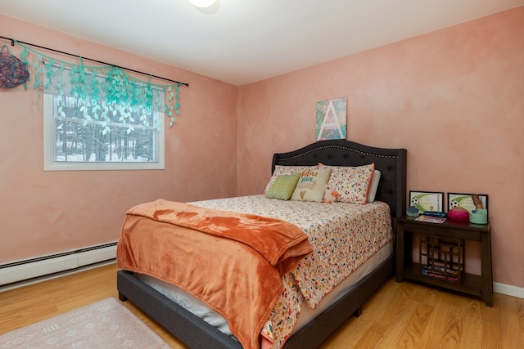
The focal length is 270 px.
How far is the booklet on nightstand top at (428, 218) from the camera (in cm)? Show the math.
Endpoints: (417, 217), (444, 221)
True size ≈ 24.3 cm
Size in the image = sqrt((444 - 417)^2 + (221 - 217)^2) = 27 px
Distance from the camera = focal length * true size / size in the image = 270 * 24.3 / 27 = 243.0 cm
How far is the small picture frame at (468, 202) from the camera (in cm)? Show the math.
Endpoints: (446, 201), (488, 204)
True size ≈ 36.6 cm
Size in the image = sqrt((488 - 446)^2 + (204 - 201)^2) = 42 px
Distance from the camera = focal length * true size / size in the image = 270 * 36.6 / 42 = 235.3 cm
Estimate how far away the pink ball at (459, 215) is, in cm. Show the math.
Endpoints: (447, 214), (469, 214)
True size ≈ 18.6 cm
Size in the image = 469 - 447 = 22 px
Distance from the camera = focal length * true size / size in the image = 270 * 18.6 / 22 = 228.3 cm
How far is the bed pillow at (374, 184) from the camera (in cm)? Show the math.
Endpoints: (378, 170), (369, 203)
True size ≈ 33.7 cm
Size in the image = sqrt((378 - 369)^2 + (203 - 170)^2) = 34 px
Distance from the camera = focal length * true size / size in the image = 270 * 33.7 / 34 = 267.6 cm
